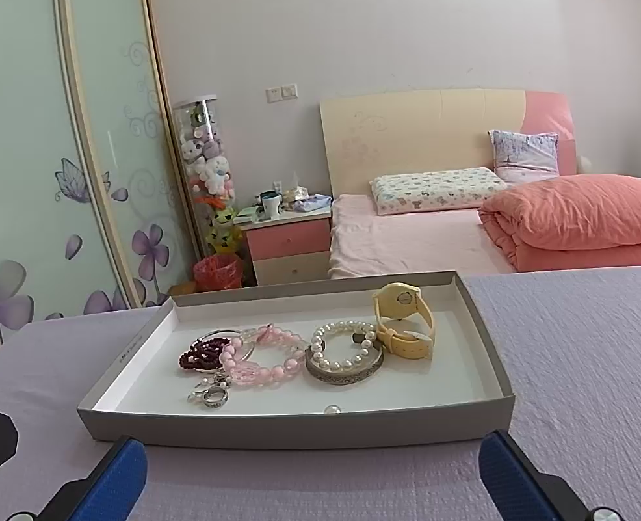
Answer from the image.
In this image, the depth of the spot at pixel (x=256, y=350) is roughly 37.3cm.
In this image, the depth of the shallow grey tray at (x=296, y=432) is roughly 23.8cm.
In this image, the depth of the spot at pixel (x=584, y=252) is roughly 101.8cm.
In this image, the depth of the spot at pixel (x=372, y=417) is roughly 22.6cm.
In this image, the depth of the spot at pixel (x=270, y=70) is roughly 209.6cm.
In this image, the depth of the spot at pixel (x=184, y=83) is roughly 213.1cm.
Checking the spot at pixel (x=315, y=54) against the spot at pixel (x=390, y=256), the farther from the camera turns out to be the spot at pixel (x=315, y=54).
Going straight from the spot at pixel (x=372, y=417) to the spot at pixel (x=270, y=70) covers 223.4cm.
